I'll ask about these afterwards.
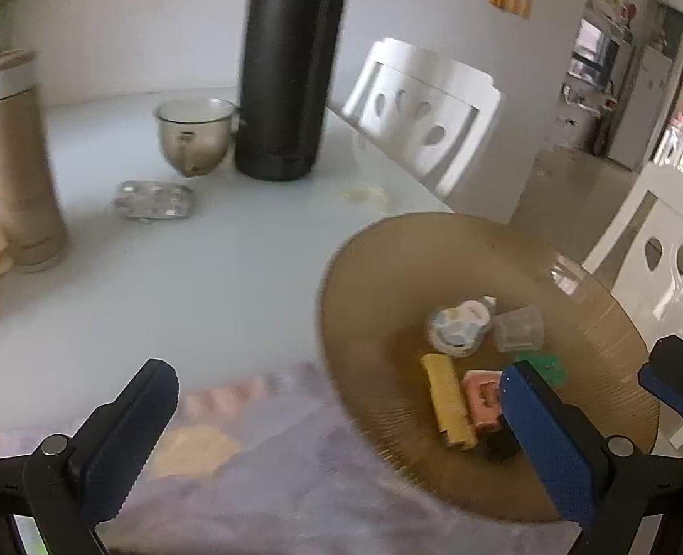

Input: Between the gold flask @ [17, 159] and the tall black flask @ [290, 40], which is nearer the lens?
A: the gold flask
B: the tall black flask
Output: A: the gold flask
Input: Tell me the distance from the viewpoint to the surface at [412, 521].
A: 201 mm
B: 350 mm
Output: A: 201 mm
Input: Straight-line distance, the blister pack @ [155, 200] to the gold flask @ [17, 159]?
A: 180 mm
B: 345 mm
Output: A: 180 mm
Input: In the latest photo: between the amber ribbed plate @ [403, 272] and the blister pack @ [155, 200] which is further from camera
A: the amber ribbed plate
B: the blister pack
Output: B: the blister pack
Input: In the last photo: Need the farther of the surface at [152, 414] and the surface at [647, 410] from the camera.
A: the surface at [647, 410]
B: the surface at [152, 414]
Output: A: the surface at [647, 410]
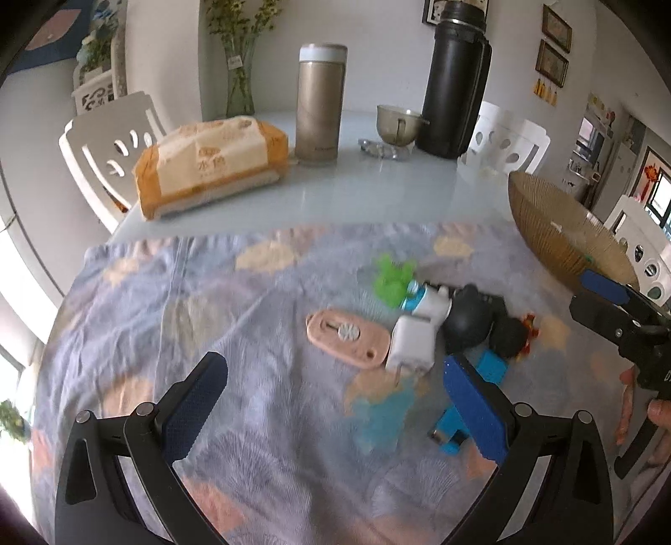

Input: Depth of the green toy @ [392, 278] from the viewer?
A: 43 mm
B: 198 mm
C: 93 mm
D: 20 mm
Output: B: 198 mm
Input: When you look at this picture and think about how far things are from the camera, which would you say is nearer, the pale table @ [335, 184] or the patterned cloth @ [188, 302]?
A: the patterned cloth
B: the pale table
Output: A: the patterned cloth
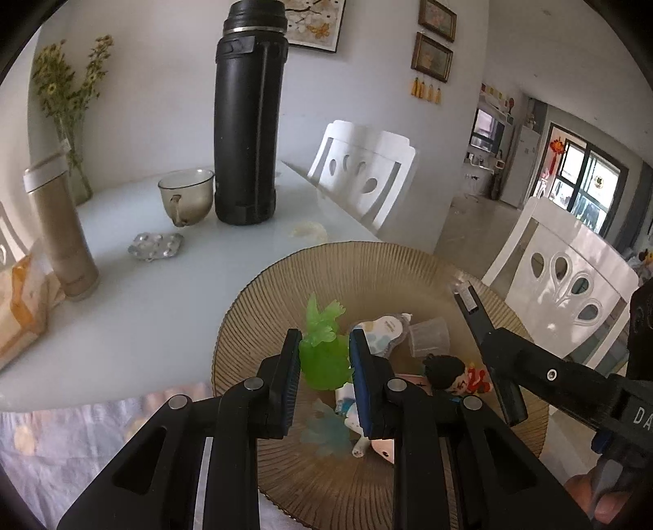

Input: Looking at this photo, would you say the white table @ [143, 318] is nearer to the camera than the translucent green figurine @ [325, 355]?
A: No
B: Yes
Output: A: No
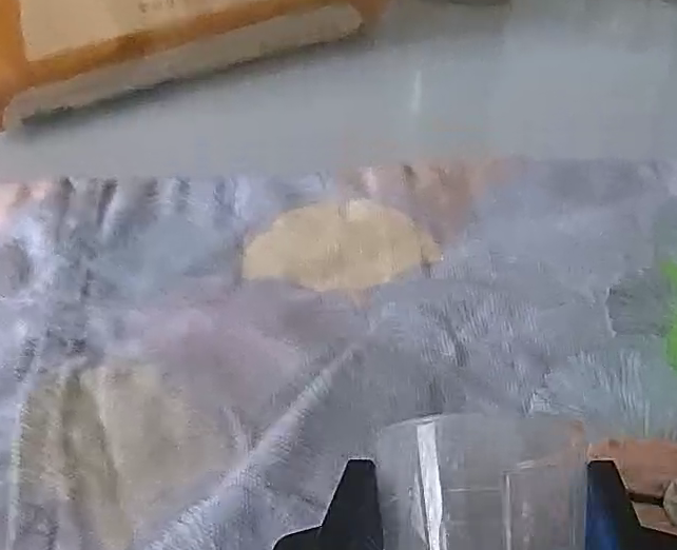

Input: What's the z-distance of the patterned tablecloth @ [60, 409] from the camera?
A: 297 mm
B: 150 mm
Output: B: 150 mm
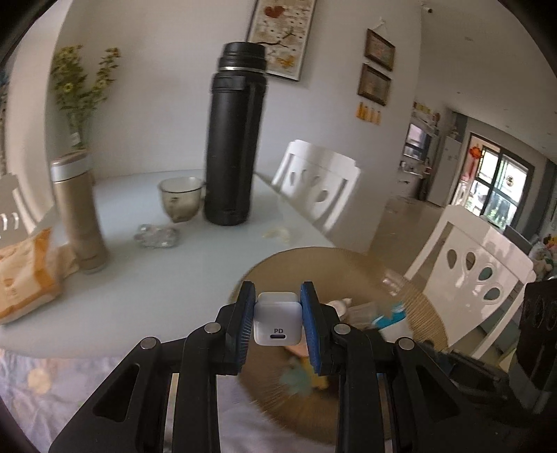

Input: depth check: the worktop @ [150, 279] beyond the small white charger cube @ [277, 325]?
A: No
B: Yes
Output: B: Yes
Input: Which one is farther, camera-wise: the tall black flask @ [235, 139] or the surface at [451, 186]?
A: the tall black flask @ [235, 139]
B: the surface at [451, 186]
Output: B: the surface at [451, 186]
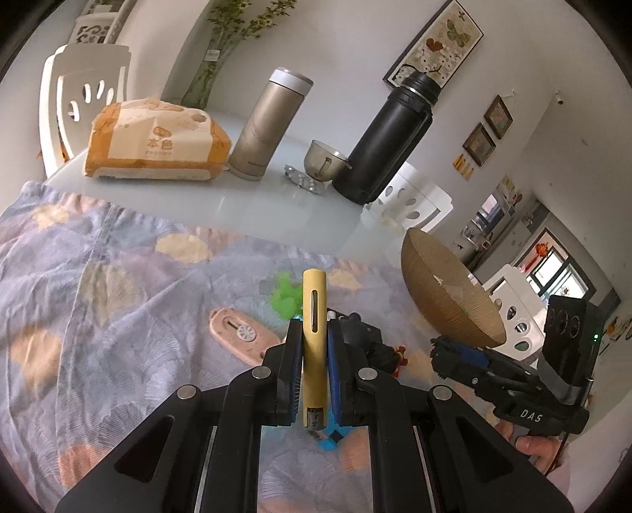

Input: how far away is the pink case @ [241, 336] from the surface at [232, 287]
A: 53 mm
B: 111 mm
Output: A: 53 mm
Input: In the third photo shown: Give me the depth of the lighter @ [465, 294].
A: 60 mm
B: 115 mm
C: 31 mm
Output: B: 115 mm
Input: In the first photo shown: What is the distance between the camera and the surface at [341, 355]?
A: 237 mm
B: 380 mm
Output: A: 237 mm
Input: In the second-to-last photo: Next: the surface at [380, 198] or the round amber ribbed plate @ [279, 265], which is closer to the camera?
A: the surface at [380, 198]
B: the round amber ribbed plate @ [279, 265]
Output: B: the round amber ribbed plate @ [279, 265]
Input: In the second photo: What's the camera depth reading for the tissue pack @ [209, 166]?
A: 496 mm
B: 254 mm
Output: B: 254 mm
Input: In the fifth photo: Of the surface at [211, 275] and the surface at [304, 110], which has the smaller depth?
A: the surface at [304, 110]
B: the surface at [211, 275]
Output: B: the surface at [211, 275]
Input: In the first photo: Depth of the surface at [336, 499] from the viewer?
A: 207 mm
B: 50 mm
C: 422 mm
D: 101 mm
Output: A: 207 mm
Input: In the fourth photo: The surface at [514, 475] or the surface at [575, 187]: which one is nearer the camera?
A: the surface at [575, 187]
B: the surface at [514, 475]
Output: B: the surface at [514, 475]
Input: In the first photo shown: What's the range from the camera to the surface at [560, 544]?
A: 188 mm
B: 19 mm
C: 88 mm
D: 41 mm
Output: A: 188 mm
